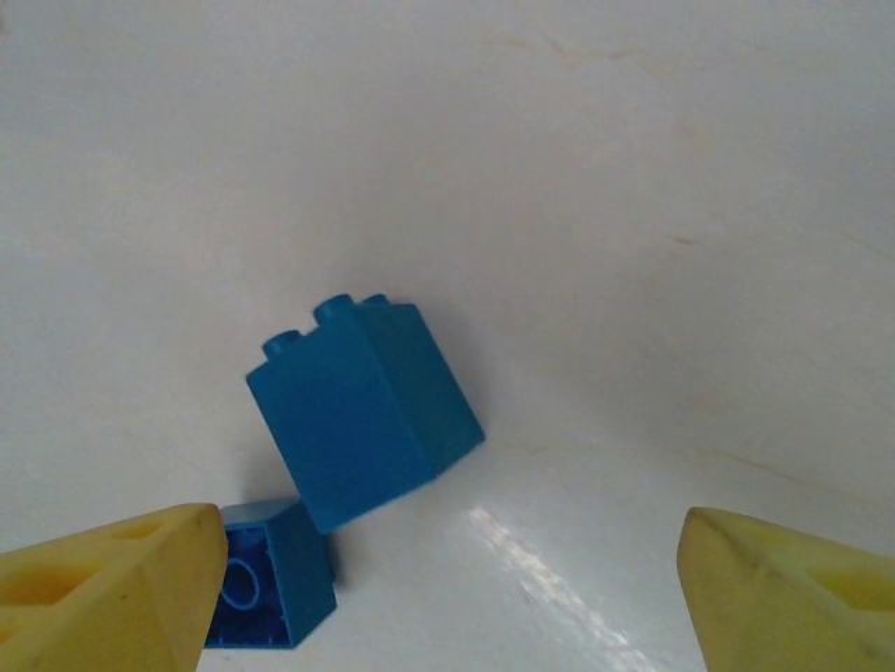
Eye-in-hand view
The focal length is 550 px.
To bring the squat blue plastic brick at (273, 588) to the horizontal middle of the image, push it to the right.
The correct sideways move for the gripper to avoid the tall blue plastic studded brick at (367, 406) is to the right.
